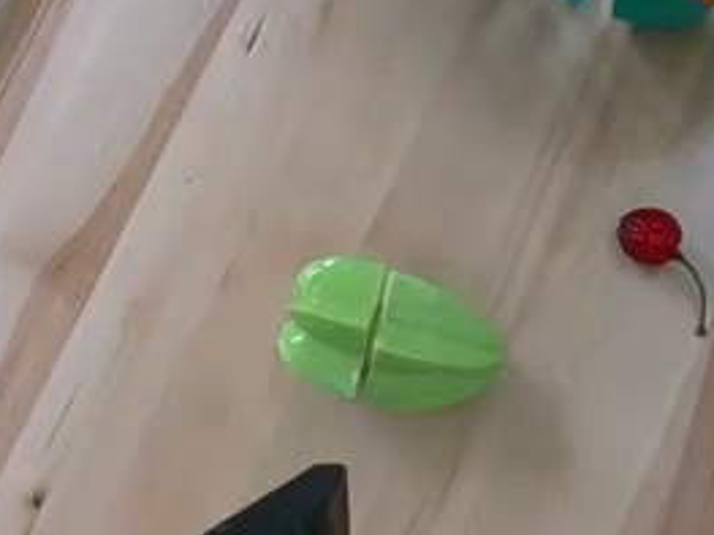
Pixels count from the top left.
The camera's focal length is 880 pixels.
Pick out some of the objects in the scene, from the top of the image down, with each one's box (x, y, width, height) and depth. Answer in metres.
red cherry: [616, 206, 93, 131], 0.325 m
green toy star fruit: [280, 258, 228, 152], 0.296 m

